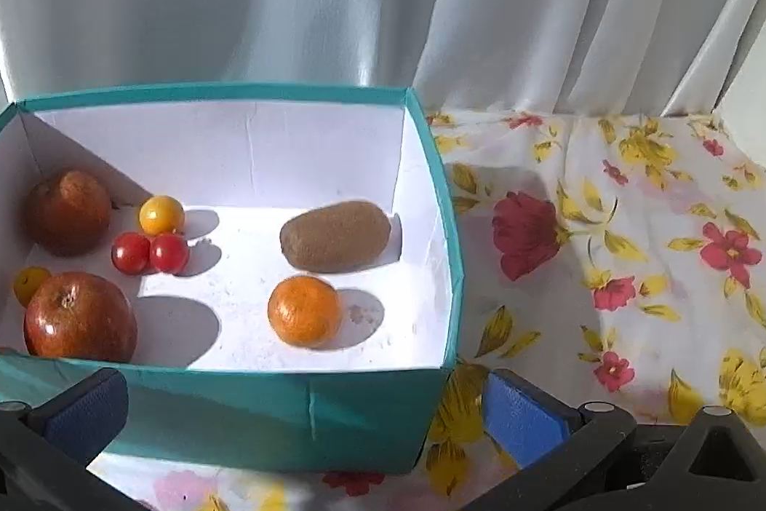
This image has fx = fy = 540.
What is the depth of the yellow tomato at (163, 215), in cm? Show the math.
Real size: about 3.4 cm
Edge pixels: (138, 215), (185, 215)
Size in the image = 185 - 138 = 47 px
Distance = focal length * real size / size in the image = 540 * 3.4 / 47 = 39.1 cm
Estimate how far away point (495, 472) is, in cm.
26.7
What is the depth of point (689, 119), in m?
0.50
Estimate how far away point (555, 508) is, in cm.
6.1
